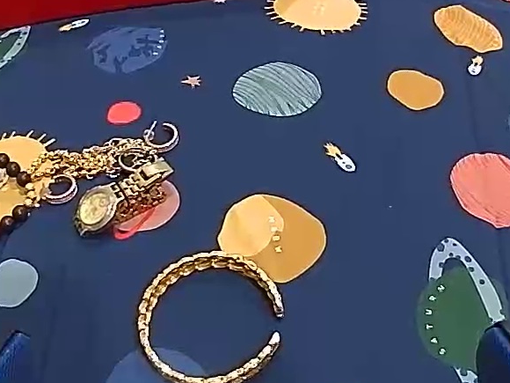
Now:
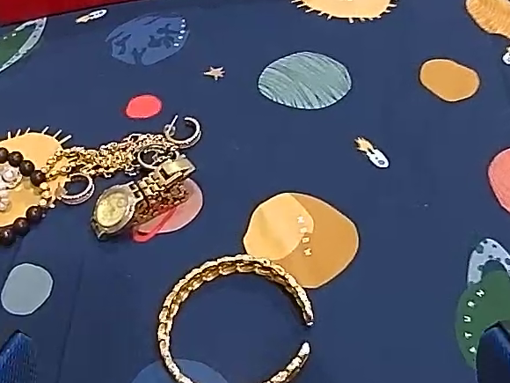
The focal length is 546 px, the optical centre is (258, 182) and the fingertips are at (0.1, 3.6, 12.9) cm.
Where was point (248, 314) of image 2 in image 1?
[222, 306]
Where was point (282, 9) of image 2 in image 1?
[257, 21]
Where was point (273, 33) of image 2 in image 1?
[248, 44]
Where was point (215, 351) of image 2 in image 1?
[191, 340]
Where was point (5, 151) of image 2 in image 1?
out of view
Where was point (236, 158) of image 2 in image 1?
[211, 162]
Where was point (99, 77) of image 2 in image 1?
[81, 83]
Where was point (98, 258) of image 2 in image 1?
[81, 254]
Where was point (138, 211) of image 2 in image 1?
[119, 211]
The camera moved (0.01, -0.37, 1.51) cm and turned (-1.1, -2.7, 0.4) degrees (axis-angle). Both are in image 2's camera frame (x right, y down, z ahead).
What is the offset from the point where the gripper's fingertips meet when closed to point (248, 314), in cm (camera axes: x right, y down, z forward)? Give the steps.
Match in image 1: (222, 306)
Lens distortion: small
With the camera's turn undone = (222, 306) rotated by (1.1, 2.7, -0.4) degrees = (249, 295)
Parallax in y = 295 - 314 = -19 px
Pixels from centre = 295 - 182 = 113 px
Depth = (focal length * move down - pixels from centre * move ahead) / parallax = (546 * (-0.37) - 113 * 1.51) / (-19) = (-202.02 - 170.63) / (-19) = -372.65 / (-19) = 19.6 cm
Right of the camera = (x - centre x) * depth / focal length = (248 - 258) * 19.6 / 546 = -0.4 cm
Down from the camera = (y - centre y) * depth / focal length = (314 - 182) * 19.6 / 546 = 4.7 cm
Offset = (right, down, depth) - fingertips = (-0.4, 4.7, 19.6) - (0.1, 3.6, 12.9) = (-0.5, 1.1, 6.7) cm
Between the fingers? no
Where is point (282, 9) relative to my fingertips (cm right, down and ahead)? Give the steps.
Match in image 1: (257, 21)
Lens distortion: small
With the camera's turn undone = (257, 21) rotated by (1.1, 2.7, -0.4) degrees = (282, 9)
Parallax in x = 282 - 282 = 0 px, too small to triangulate
Estimated depth ≈ 33.8 cm
Right of the camera ≈ 1.6 cm
Down from the camera ≈ -11.1 cm
Offset = (right, down, depth) - fingertips = (1.6, -11.1, 33.8) - (0.1, 3.6, 12.9) = (1.5, -14.7, 20.9) cm
Between the fingers? no
